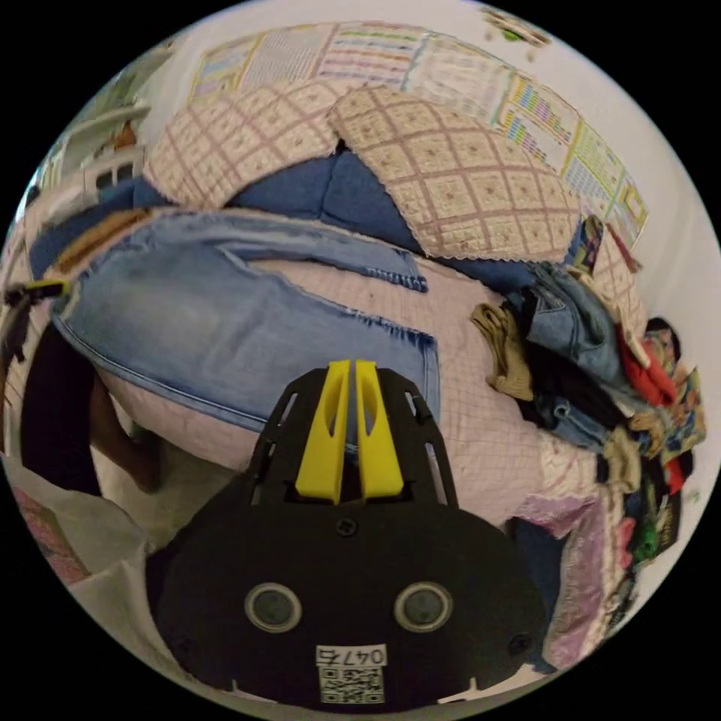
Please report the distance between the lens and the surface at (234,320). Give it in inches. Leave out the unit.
9

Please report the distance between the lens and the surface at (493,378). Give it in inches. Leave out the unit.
12

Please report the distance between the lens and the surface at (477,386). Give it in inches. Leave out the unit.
12

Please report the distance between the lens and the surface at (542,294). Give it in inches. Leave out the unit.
14

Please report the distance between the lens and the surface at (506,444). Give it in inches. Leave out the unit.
10

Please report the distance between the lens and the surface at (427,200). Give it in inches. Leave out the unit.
18

